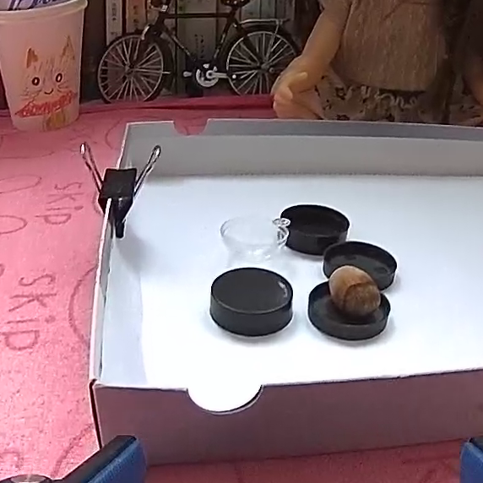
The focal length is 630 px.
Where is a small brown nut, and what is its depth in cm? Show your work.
Position in the image: (355, 293)
Endpoints: (333, 272), (373, 312)
Apparent size = √((373 − 333)² + (312 − 272)²) = 57 px
Actual size ≈ 2.3 cm
Depth = focal length × actual size / apparent size = 630 × 2.3 / 57 = 25.4 cm
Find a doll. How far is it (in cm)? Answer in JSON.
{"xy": [416, 0], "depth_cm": 41.0}
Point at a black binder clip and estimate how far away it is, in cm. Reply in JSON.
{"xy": [116, 187], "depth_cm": 26.9}
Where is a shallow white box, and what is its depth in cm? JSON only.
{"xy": [163, 366], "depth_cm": 22.3}
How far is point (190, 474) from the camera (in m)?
0.187
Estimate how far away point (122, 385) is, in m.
0.165
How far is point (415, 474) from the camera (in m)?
0.194
